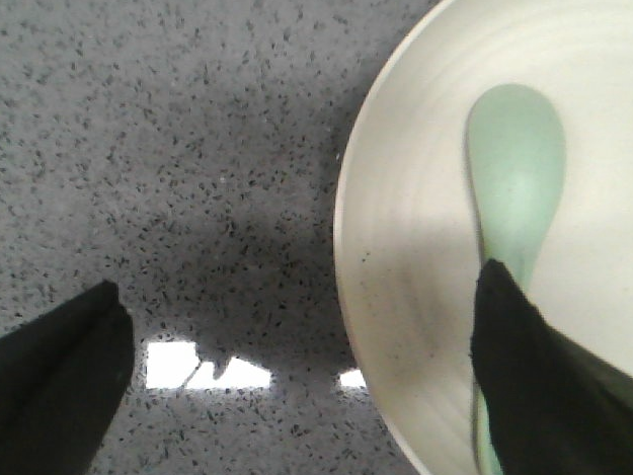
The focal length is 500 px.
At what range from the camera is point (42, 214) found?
0.193 m

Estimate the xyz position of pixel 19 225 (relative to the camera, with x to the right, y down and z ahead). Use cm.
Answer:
(-11.4, -0.5, 19.3)

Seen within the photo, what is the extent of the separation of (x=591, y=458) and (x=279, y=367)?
13.5cm

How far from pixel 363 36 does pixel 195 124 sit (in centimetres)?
7.7

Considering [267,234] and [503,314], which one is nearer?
[503,314]

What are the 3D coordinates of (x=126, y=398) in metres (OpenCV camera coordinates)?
(-0.072, 0.060, 0.191)

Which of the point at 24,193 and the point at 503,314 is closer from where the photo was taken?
the point at 503,314

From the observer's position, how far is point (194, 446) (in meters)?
0.190

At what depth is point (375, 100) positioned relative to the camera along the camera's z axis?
0.163 meters

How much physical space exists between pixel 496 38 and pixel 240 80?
101 millimetres

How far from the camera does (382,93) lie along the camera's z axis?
0.165 meters

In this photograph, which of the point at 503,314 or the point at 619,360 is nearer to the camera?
the point at 503,314

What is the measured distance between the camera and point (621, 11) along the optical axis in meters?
0.194

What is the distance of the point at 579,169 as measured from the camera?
0.197 m

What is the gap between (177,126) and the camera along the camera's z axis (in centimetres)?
19.6

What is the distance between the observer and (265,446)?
0.191m

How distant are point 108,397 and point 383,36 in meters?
0.169

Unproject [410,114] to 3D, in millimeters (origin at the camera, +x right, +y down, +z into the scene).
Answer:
(35, -45, 182)

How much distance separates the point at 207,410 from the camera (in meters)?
0.191

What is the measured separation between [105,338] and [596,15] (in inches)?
8.25
